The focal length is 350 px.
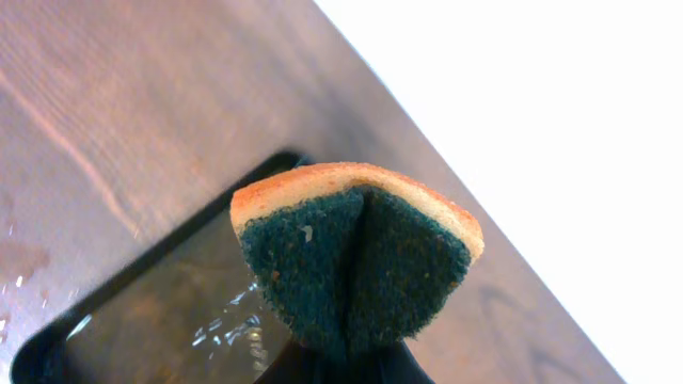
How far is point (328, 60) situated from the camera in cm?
44.0

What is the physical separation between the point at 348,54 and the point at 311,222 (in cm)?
43.4

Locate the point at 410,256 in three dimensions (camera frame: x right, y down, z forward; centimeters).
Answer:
(1.3, 1.2, 6.7)

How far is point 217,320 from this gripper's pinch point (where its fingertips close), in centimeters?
25.5

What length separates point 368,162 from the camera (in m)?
0.424

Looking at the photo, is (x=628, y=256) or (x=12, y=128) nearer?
(x=12, y=128)

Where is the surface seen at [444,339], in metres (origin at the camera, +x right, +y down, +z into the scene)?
(0.117, 0.171, 0.402)

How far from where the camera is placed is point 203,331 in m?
0.302

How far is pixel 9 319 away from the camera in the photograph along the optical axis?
255 mm

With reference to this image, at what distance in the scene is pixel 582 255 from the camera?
42.3cm

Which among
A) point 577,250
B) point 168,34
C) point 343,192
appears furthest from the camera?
point 577,250

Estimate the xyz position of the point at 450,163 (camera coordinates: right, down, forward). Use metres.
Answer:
(0.146, -0.040, 0.476)

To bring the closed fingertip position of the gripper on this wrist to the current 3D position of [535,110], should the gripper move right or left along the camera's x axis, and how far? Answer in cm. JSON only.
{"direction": "right", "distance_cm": 20.1}

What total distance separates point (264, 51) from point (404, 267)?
397 mm

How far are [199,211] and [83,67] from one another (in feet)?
0.566

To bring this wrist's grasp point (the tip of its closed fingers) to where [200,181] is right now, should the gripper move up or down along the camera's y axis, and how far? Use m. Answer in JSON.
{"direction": "up", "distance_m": 0.044}

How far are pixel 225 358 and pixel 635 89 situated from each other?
42.5 centimetres

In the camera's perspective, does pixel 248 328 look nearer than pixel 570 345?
Yes

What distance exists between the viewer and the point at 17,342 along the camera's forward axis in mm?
253

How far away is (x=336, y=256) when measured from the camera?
0.068 meters

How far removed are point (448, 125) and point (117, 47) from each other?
37.7 cm

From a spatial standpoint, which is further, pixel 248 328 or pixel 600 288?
pixel 600 288

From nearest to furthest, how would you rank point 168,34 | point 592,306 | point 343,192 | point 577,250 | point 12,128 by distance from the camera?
point 343,192 → point 12,128 → point 168,34 → point 577,250 → point 592,306

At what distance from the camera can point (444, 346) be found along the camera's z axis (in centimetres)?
40.0

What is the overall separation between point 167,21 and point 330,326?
1.345 feet

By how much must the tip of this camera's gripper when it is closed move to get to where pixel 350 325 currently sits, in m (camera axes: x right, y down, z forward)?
(0.002, -0.007, -0.026)

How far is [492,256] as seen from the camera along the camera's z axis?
1.532ft
